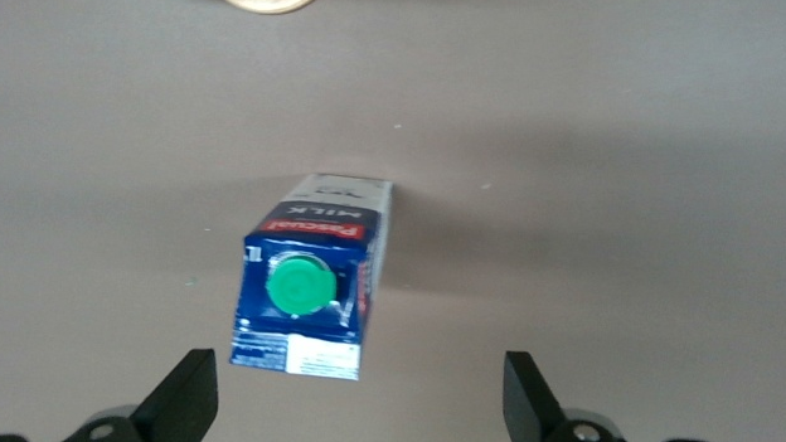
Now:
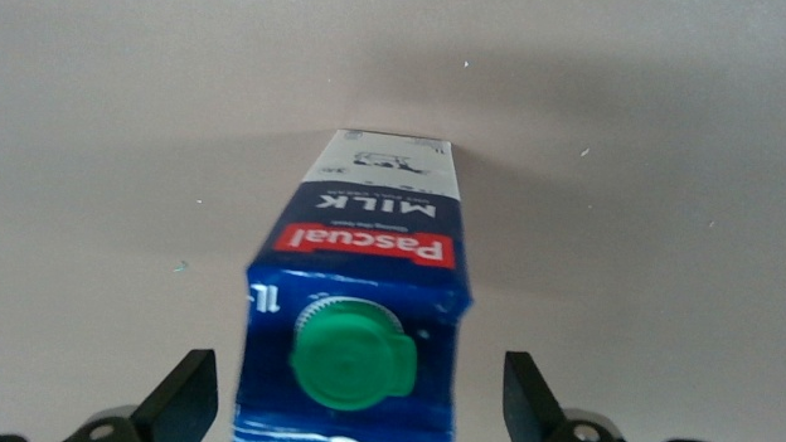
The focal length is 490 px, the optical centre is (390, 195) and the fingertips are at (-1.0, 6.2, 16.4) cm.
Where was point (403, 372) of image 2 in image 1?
[328, 293]
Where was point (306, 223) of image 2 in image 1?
[279, 219]
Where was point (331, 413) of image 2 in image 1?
[288, 320]
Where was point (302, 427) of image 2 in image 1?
[272, 329]
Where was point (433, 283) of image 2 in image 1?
[348, 246]
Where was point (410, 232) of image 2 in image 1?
[339, 223]
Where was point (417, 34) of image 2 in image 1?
[364, 107]
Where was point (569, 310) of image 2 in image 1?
[485, 306]
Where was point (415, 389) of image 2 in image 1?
[334, 304]
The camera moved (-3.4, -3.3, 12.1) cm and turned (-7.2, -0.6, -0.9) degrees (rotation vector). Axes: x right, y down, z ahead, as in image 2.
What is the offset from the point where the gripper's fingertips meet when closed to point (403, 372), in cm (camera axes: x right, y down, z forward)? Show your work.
Match in image 1: (328, 293)
Lens distortion: small
Without the rotation = (328, 293) rotated by (7.2, 0.6, 0.9) degrees = (333, 229)
Disparity in y = 229 - 372 = -143 px
Pixels from centre = 229 - 195 = 34 px
Depth = (focal length * move down - pixels from centre * move ahead) / disparity = (490 * (-3.3) - 34 * 12.1) / (-143) = (-1617 - 411.4) / (-143) = -2028.4 / (-143) = 14.2 cm
Right of the camera = (x - centre x) * depth / focal length = (403 - 390) * 14.2 / 490 = 0.4 cm
Down from the camera = (y - centre y) * depth / focal length = (372 - 195) * 14.2 / 490 = 5.1 cm
From the fingertips = (right, down, depth) - fingertips = (0.4, 5.1, 14.2) - (-1.0, 6.2, 16.4) = (1.4, -1.1, -2.2) cm
Between the fingers? maybe
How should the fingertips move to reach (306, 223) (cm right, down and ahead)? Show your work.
Match in image 1: (279, 219)
Lens distortion: small
Without the rotation = (279, 219) rotated by (7.2, 0.6, 0.9) degrees = (284, 156)
Disparity in y = 156 - 223 = -67 px
Pixels from centre = 156 - 195 = -39 px
Depth = (focal length * move down - pixels from centre * move ahead) / disparity = (490 * (-3.3) - (-39) * 12.1) / (-67) = (-1617 - (-471.9)) / (-67) = -1145.1 / (-67) = 17.1 cm
Right of the camera = (x - centre x) * depth / focal length = (306 - 390) * 17.1 / 490 = -2.9 cm
Down from the camera = (y - centre y) * depth / focal length = (223 - 195) * 17.1 / 490 = 1.0 cm
From the fingertips = (right, down, depth) - fingertips = (-2.9, 1.0, 17.1) - (-1.0, 6.2, 16.4) = (-1.9, -5.2, 0.7) cm
Between the fingers? no
